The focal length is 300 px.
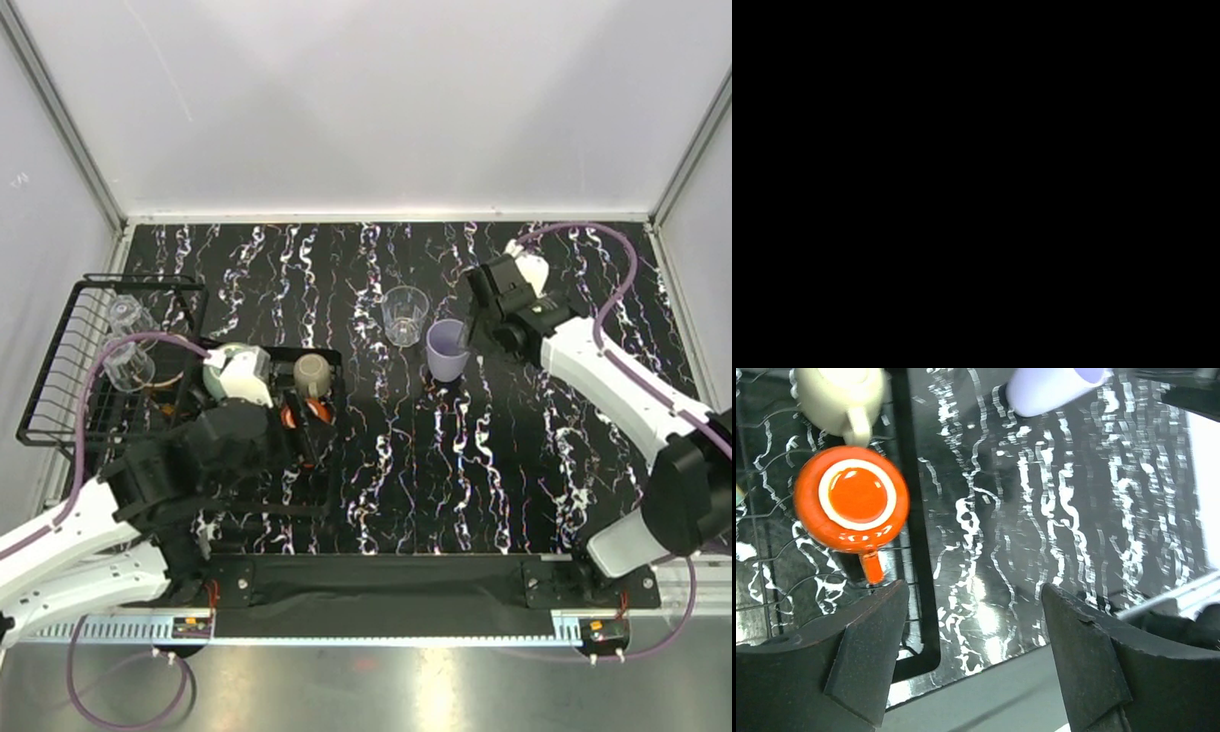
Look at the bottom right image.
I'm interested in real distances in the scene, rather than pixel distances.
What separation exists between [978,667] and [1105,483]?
13.70 inches

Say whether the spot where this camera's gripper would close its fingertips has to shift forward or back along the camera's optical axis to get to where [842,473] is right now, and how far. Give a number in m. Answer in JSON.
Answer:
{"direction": "forward", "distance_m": 0.054}

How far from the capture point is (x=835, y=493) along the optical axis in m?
0.201

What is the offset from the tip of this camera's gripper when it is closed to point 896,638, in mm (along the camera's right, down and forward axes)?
(-35, 19, -19)

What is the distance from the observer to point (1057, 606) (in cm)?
12.7

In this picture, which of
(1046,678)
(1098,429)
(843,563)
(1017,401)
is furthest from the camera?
(1098,429)

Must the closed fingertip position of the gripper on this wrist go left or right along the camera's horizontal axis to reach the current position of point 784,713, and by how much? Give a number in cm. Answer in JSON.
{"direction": "left", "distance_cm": 3.8}

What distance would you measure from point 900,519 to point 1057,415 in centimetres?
31.6

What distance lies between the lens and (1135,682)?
6.5cm

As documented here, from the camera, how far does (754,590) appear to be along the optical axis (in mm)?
245

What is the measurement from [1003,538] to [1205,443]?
1.882 feet

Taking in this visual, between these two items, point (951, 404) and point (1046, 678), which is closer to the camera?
point (951, 404)

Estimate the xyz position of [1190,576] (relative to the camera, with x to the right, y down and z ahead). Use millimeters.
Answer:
(431, 48, 596)

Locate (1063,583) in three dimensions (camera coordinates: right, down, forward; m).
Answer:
(0.119, 0.043, 0.419)

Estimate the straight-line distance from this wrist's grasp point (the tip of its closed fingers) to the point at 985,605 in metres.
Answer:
0.211

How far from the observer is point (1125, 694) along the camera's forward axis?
0.228 ft

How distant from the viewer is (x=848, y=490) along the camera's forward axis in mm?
205

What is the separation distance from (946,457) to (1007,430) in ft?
0.331

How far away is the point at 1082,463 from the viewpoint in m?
0.450

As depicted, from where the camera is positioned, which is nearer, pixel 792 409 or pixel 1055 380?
pixel 792 409

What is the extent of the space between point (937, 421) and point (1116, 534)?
0.332 metres

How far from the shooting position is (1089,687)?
91mm

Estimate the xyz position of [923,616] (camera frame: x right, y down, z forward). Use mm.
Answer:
(-60, 69, 315)

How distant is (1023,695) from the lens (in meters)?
0.375

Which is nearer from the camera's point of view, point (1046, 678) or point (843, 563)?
point (843, 563)

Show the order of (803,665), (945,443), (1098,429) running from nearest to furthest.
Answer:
(803,665) → (945,443) → (1098,429)

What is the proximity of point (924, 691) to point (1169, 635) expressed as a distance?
1.219 feet
